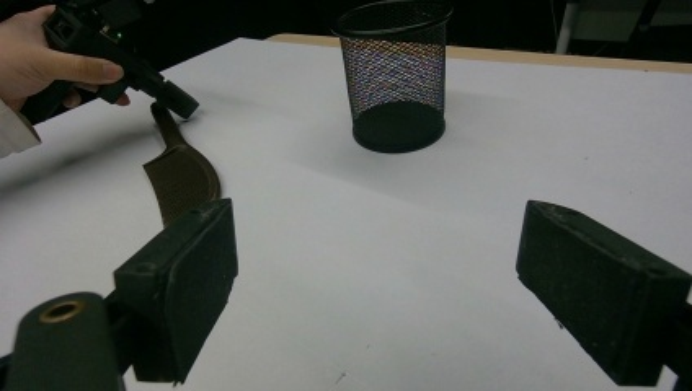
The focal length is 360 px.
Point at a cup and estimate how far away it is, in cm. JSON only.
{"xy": [395, 77], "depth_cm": 25.4}
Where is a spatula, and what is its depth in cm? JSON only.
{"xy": [180, 175], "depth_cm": 30.5}
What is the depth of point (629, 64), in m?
0.400
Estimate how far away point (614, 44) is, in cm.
136.9
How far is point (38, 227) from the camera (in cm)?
28.6
